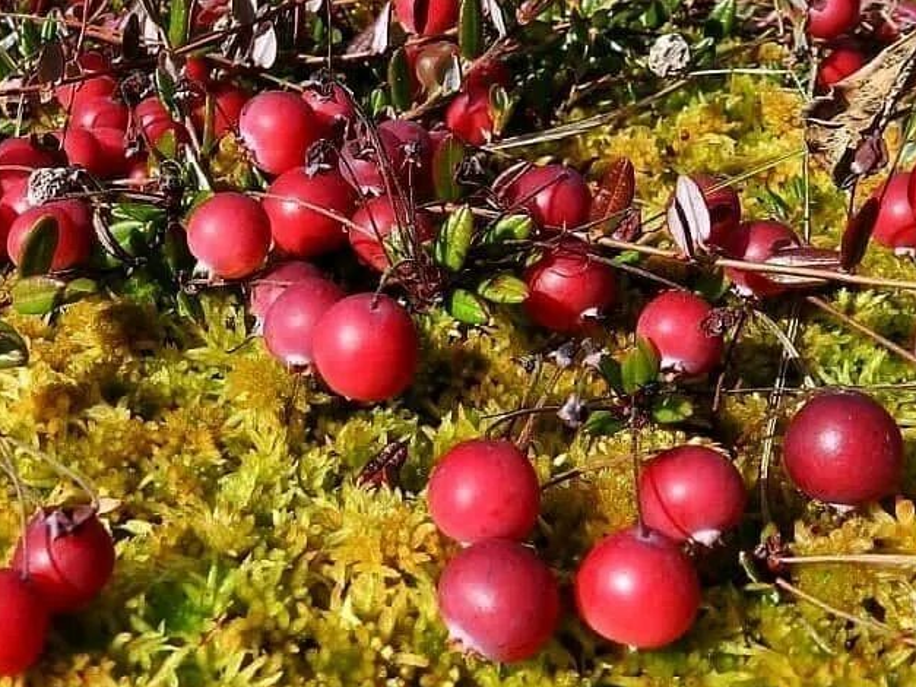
> Can you tell how far the red cranberry at <498, 600> is from the camera (centimetres)?
17.6 cm.
> Give the depth of the cranberry at <637, 589> relative to the camera. Answer in centimetres.
17.6 cm.
> Tell me the distance from the viewpoint to the point at <288, 553>. Answer in centimetres.
19.8 cm.
> Estimate depth: the point at <494, 512>. Answer in centimetres.
18.6 cm.
> please estimate depth for the point at <738, 430>
Answer in centimetres.
21.5 cm.
> Is the separation between the point at <785, 323> and the camera under 10 cm? (Y/N)
N.
> Not the pixel distance, the real one: how far is the red cranberry at <498, 600> from the cranberry at <637, 589> (centimetres)?
1.4 cm.
